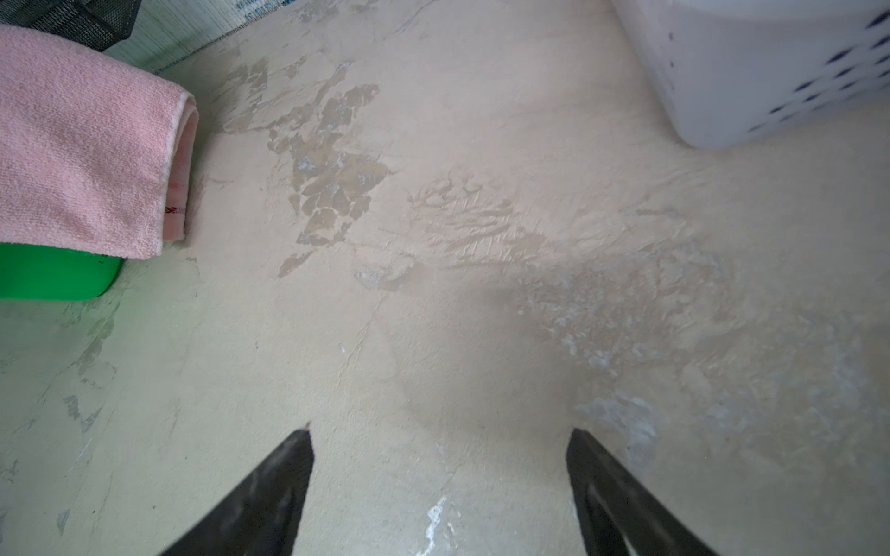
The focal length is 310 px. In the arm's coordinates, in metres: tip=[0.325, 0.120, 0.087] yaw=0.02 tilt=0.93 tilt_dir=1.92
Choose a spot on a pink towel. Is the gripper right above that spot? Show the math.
Pink towel: pixel (97, 122)
Going straight down, the gripper lands at: (493, 436)
Offset right in the picture: about -0.318 m
Offset up in the picture: about 0.235 m
Picture right, in the arm's axes = (cos(yaw), sin(yaw)) = (cos(0.02), sin(0.02)) = (1.000, 0.020)
Picture up, in the arm's axes = (-sin(yaw), cos(yaw)) = (-0.020, 1.000)
Move = offset right * picture right + offset up * picture up = -0.318 * (1.000, 0.020) + 0.235 * (-0.020, 1.000) = (-0.323, 0.229) m
Goal = tip + move = (0.325, 0.120) + (-0.323, 0.229) = (0.002, 0.349) m
Distance to move = sqrt((-0.323)^2 + 0.229^2) = 0.396 m
Lined up (within 0.02 m)? 0.396 >= 0.02, so no
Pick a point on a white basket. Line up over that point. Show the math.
White basket: pixel (752, 66)
Going straight down, the gripper lands at: (493, 436)
Offset right in the picture: about 0.107 m
Offset up in the picture: about 0.103 m
Picture right, in the arm's axes = (cos(yaw), sin(yaw)) = (cos(0.02), sin(0.02)) = (1.000, 0.020)
Picture up, in the arm's axes = (-sin(yaw), cos(yaw)) = (-0.020, 1.000)
Move = offset right * picture right + offset up * picture up = 0.107 * (1.000, 0.020) + 0.103 * (-0.020, 1.000) = (0.105, 0.105) m
Goal = tip + move = (0.325, 0.120) + (0.105, 0.105) = (0.430, 0.225) m
Distance to move = sqrt(0.105^2 + 0.105^2) = 0.148 m
Lined up before the move (within 0.02 m)? 0.148 >= 0.02, so no
